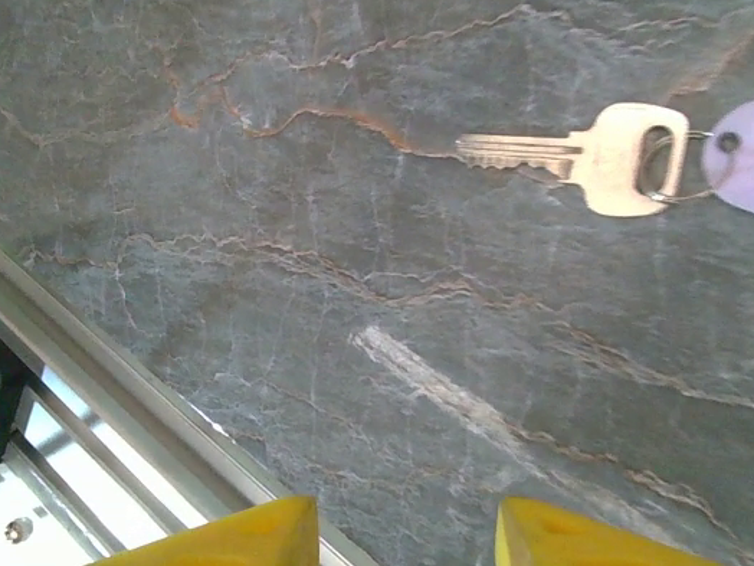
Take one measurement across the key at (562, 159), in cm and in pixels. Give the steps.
True span: about 5.0 cm
Edge pixels: (464, 159), (684, 159)
Span in the image = 684 - 464 = 220 px
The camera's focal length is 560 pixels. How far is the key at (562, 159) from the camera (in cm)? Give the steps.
Distance = focal length * true span / span in the image = 560 * 5.0 / 220 = 12.7 cm
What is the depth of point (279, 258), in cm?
17.1
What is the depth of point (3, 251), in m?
0.237
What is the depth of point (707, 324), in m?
0.120
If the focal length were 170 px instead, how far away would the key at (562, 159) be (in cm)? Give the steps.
Distance = focal length * true span / span in the image = 170 * 5.0 / 220 = 3.9 cm
